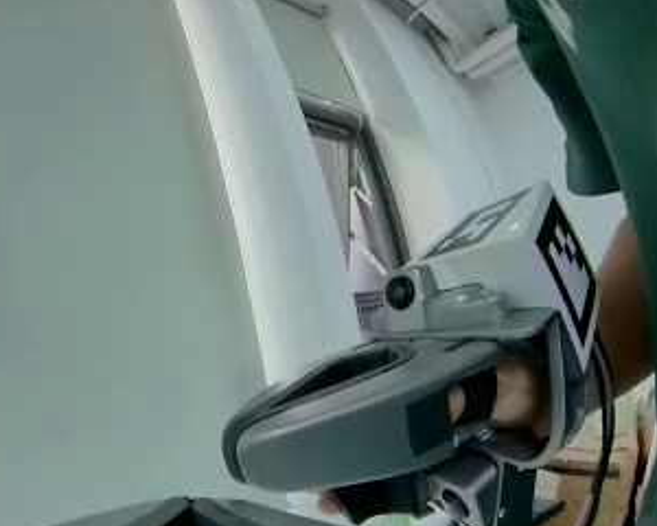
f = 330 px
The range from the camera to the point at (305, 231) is 68.5 cm.
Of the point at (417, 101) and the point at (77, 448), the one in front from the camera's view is the point at (77, 448).
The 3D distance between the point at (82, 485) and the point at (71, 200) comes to 54.6 cm.
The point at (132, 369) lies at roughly 49.8 cm from the camera.
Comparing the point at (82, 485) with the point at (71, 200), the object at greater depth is the point at (71, 200).
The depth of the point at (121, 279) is 53.4 cm.
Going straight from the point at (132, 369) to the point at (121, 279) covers 17.6 cm.
